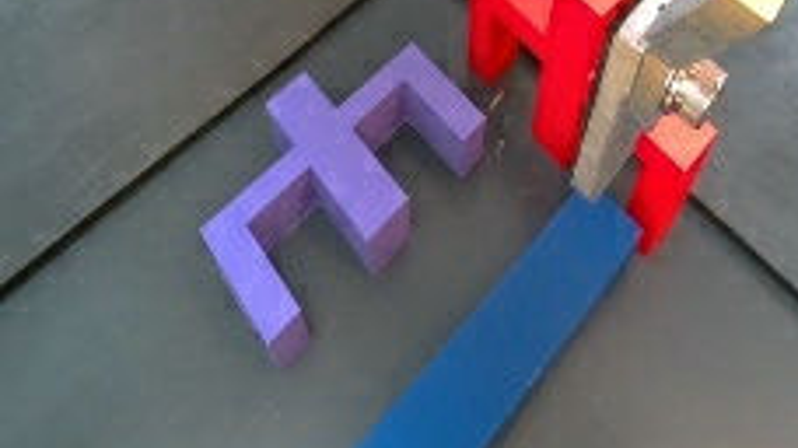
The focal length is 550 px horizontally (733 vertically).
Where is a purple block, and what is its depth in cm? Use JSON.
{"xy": [327, 162], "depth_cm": 31.7}
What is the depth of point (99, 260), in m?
0.320
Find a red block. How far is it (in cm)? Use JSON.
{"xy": [673, 155], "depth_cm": 27.3}
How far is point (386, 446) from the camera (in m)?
0.239
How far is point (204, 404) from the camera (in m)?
0.283
